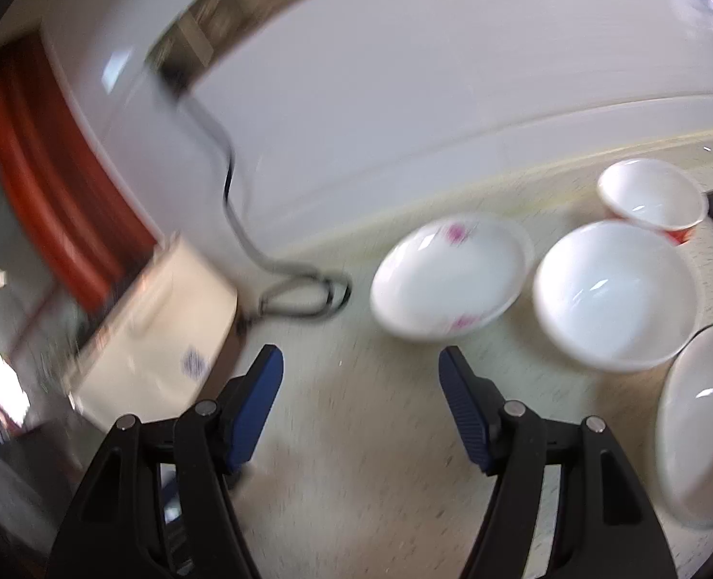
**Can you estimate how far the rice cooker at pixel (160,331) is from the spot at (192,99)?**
27.1 centimeters.

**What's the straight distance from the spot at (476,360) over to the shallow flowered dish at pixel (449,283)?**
9.1 centimeters.

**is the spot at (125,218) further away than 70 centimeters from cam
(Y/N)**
N.

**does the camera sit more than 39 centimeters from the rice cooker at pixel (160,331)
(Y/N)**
N.

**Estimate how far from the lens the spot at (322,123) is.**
27.1 centimeters.

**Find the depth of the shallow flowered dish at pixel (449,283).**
27.0 centimeters.

